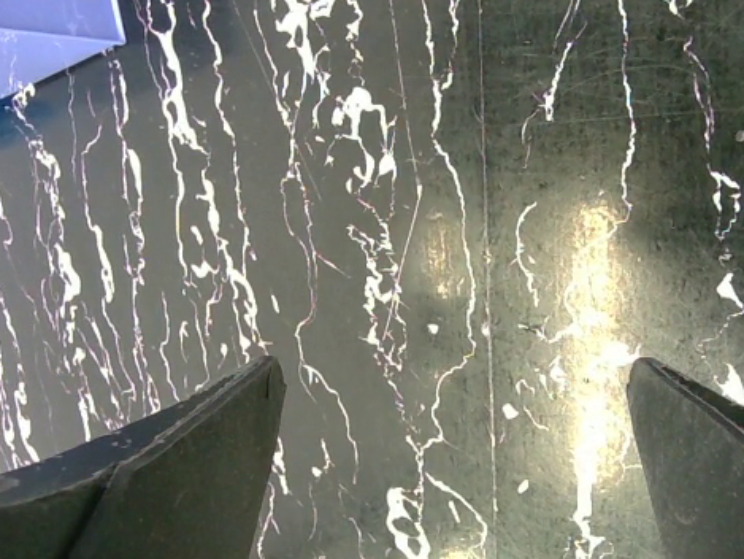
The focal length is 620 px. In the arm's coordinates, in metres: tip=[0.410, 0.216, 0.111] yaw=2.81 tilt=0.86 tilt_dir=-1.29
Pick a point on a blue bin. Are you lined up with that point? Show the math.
Blue bin: pixel (34, 8)
Going straight down, the gripper lands at: (603, 297)
Error right in the image ≈ -0.282 m
Error up in the image ≈ 0.127 m
Image right, in the arm's axes = (cos(yaw), sin(yaw)) = (cos(2.81), sin(2.81)) = (-0.946, 0.326)
Image up, in the arm's axes = (-sin(yaw), cos(yaw)) = (-0.326, -0.946)
Move = error right · image right + error up · image up = -0.282 · (-0.946, 0.326) + 0.127 · (-0.326, -0.946) = (0.225, -0.212) m
New position = tip + move = (0.410, 0.216) + (0.225, -0.212) = (0.635, 0.004) m
Length of the move = √(0.225² + (-0.212)²) = 0.309 m
Lined up (within 0.02 m)? 0.309 ≥ 0.02, so no
